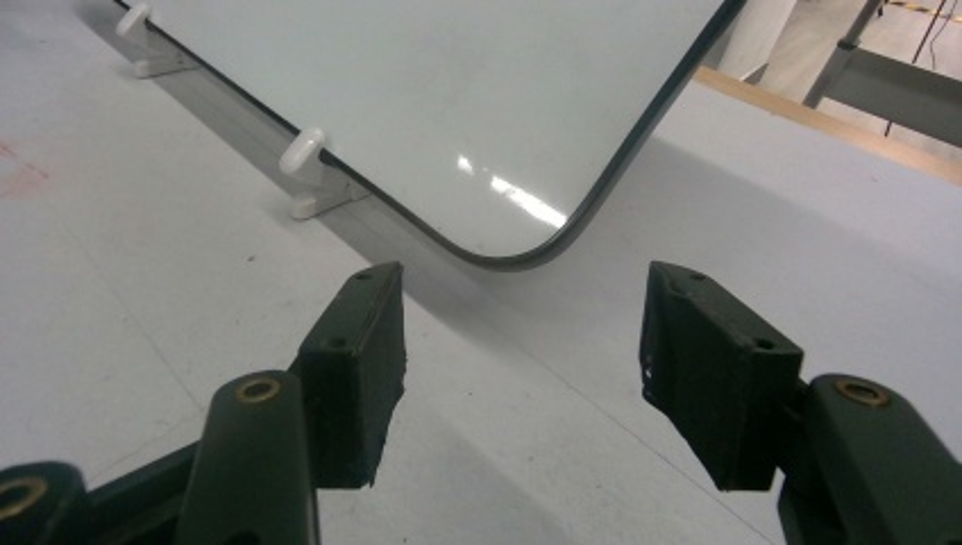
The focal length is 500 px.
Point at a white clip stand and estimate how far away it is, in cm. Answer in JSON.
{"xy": [325, 198], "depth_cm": 21.9}
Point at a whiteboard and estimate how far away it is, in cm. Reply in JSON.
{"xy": [486, 105], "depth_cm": 17.9}
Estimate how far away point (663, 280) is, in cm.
9.2
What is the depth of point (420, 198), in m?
0.180
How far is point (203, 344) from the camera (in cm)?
16.8
